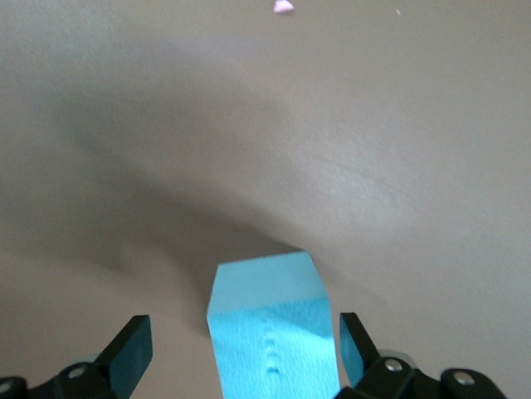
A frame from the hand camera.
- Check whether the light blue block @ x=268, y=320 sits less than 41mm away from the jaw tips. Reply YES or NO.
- YES
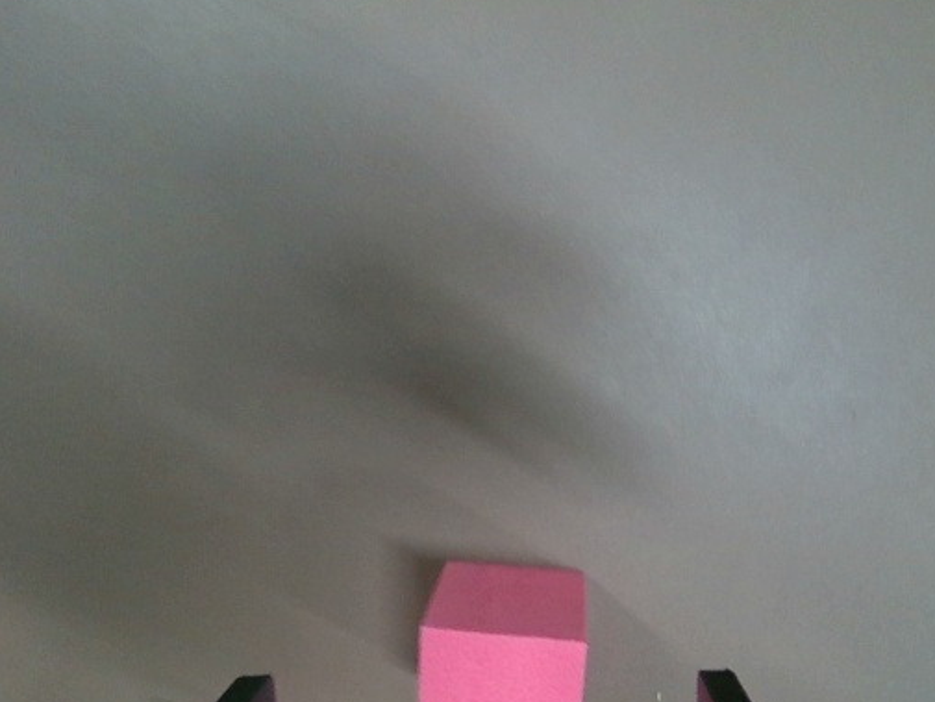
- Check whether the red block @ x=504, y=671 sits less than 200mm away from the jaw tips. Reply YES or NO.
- YES
